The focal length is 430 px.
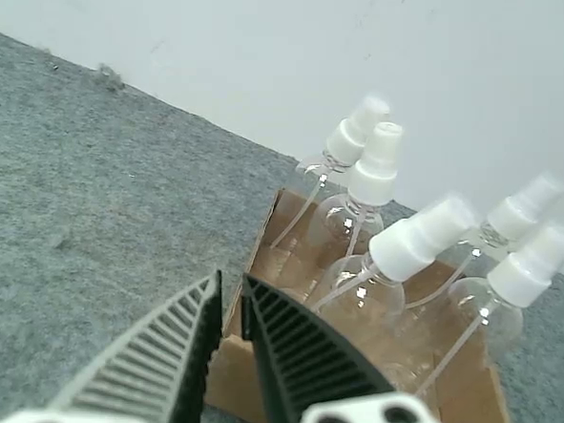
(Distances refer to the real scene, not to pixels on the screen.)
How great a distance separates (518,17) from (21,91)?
18.83 inches

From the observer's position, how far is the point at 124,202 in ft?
1.17

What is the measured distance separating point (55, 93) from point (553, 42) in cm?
48.6

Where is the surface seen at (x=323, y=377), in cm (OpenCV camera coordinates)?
(0.9, 3.5, 9.1)

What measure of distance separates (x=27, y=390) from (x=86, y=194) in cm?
17.2

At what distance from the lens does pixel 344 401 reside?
84 millimetres

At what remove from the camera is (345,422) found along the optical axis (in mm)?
75

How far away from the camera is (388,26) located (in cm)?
43.4

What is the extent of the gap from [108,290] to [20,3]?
425 millimetres

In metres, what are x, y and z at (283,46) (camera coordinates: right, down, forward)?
(0.002, -0.178, 0.470)

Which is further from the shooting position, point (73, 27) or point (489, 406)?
point (73, 27)

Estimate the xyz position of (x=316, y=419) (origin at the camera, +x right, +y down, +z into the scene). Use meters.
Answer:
(0.006, 0.036, 0.075)

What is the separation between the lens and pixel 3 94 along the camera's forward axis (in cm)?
41.2

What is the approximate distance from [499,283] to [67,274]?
263mm

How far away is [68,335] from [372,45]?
1.250 feet

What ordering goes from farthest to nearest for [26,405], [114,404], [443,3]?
[443,3] > [26,405] > [114,404]

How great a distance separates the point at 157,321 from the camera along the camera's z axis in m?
0.11

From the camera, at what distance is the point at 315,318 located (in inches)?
4.39

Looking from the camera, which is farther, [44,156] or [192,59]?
[192,59]

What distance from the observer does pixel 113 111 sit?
1.492ft

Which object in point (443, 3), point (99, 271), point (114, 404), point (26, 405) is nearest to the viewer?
point (114, 404)

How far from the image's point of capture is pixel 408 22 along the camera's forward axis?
1.401 ft
